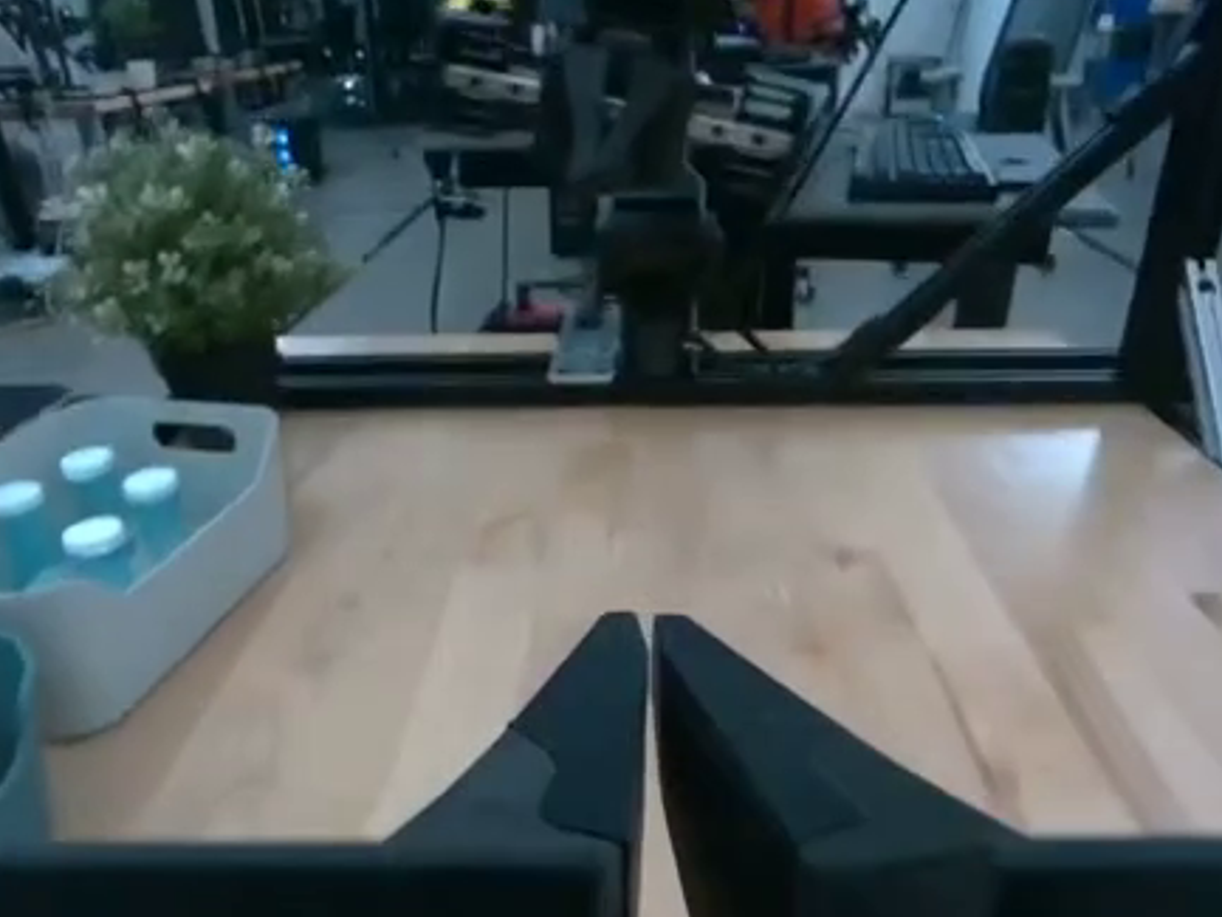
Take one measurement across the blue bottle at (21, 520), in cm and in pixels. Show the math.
Real size ≈ 4.9 cm
Opposite edges: (8, 482), (38, 570)
Size in the image = √((38 − 8)² + (570 − 482)²) = 93 px
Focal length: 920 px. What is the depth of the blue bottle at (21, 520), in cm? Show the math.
Distance = focal length × real size ÷ size in the image = 920 × 4.9 ÷ 93 = 48.5 cm
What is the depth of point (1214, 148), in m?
0.58
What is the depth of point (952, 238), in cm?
96.0
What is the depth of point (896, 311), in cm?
65.6
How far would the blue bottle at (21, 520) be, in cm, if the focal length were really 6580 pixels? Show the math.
Distance = focal length × real size ÷ size in the image = 6580 × 4.9 ÷ 93 = 346.7 cm
